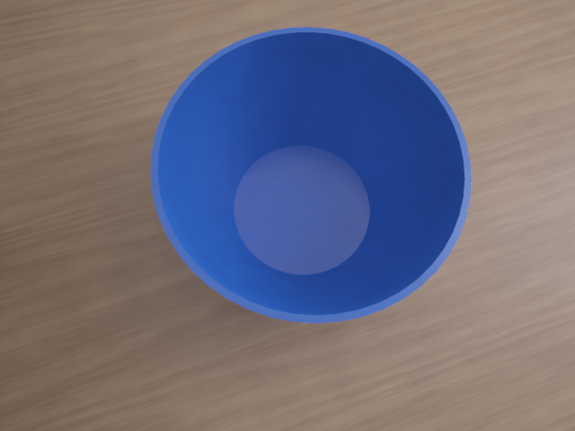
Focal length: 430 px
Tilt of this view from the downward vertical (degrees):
17°
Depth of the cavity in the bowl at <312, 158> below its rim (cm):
11 cm
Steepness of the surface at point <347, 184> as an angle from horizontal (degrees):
0°
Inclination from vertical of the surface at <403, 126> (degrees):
20°
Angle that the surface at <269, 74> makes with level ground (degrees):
74°
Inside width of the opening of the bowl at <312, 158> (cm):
22 cm
